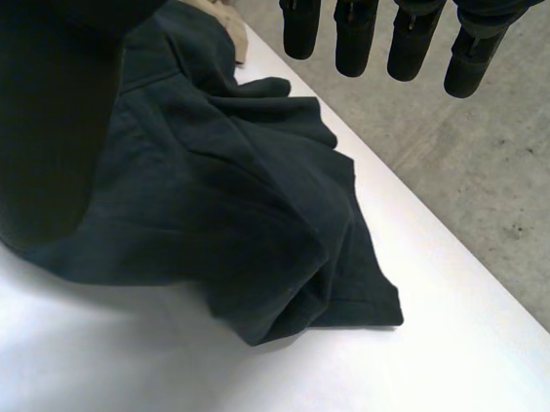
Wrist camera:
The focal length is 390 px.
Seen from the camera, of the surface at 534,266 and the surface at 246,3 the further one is the surface at 246,3.
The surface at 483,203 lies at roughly 23.6 inches from the camera.
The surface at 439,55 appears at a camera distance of 24.6 inches.
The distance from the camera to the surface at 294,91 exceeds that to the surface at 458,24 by 3.9 inches.
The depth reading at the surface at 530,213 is 22.1 inches.
